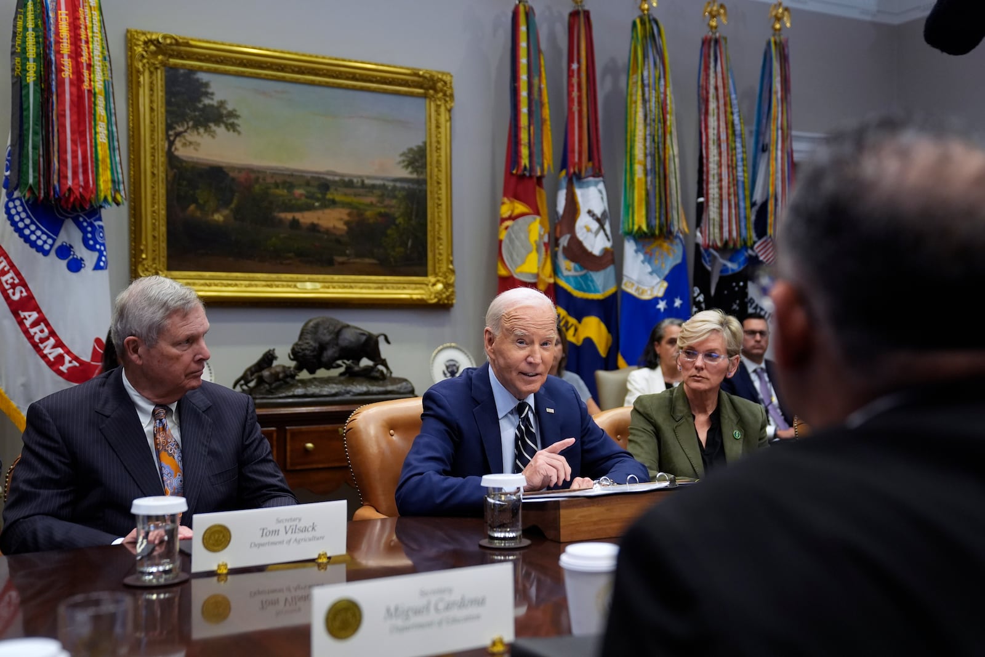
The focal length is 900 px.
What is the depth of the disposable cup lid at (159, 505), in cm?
163.8
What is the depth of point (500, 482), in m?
1.890
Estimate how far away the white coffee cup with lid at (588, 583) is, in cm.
121.7
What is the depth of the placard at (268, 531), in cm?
177.1
